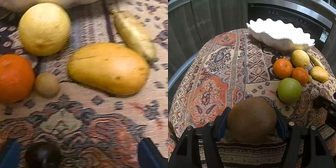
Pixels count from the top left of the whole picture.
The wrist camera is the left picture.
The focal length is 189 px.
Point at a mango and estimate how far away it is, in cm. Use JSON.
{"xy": [108, 72], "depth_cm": 15.9}
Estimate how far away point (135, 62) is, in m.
0.159
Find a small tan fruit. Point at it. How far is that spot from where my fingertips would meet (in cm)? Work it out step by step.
Where the fingertips would meet: pixel (79, 141), depth ≈ 12.9 cm
Small tan fruit: pixel (47, 84), depth ≈ 16.7 cm
Ahead = object depth − fingertip depth = 16.7 − 12.9 = 3.8 cm
Right of the fingertips ≈ -2.8 cm
Down from the fingertips ≈ -4.0 cm
Straight-line distance = √(ahead² + right² + down²) = √(3.8² + (-2.8)² + (-4.0)²) = 6.2 cm
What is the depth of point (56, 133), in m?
0.158
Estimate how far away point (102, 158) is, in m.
0.147
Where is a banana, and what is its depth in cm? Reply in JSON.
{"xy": [133, 35], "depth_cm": 19.6}
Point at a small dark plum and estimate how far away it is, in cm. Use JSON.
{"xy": [43, 159], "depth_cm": 12.6}
